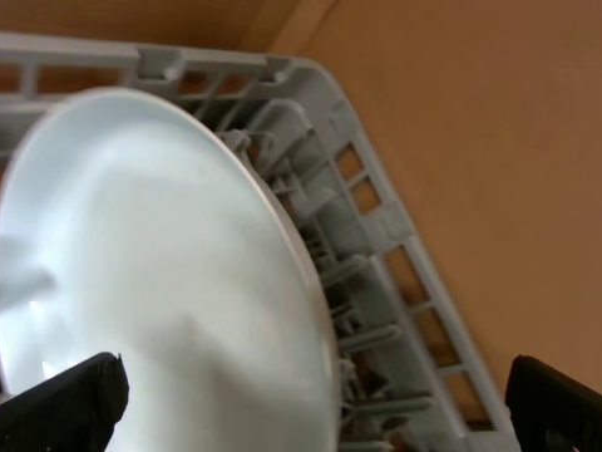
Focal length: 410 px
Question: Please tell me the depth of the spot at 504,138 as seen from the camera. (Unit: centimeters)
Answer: 25.4cm

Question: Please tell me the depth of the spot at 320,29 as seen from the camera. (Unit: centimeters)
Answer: 33.8cm

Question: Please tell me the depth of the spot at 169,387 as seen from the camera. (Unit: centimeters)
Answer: 17.1cm

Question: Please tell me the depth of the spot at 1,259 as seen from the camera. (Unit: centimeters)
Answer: 18.8cm

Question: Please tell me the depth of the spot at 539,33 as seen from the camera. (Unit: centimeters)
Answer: 22.8cm

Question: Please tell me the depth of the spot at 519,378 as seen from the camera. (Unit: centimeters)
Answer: 8.8cm

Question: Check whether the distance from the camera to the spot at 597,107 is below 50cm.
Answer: Yes

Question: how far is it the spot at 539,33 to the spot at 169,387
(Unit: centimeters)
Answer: 26.8cm

